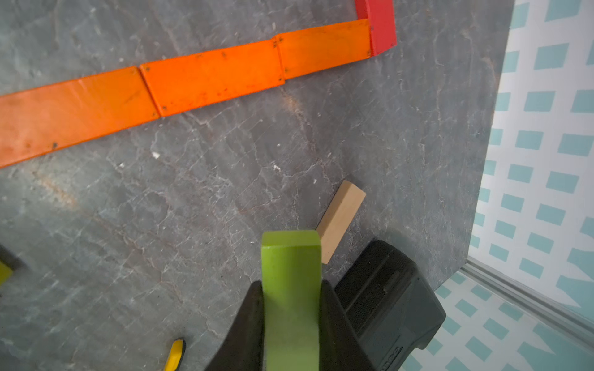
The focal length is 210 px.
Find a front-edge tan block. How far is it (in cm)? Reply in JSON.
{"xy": [349, 196], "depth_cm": 23.2}
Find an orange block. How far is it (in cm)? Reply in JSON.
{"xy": [54, 116], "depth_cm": 11.2}
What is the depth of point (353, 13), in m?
0.190
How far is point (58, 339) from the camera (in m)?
0.153
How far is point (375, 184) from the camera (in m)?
0.269
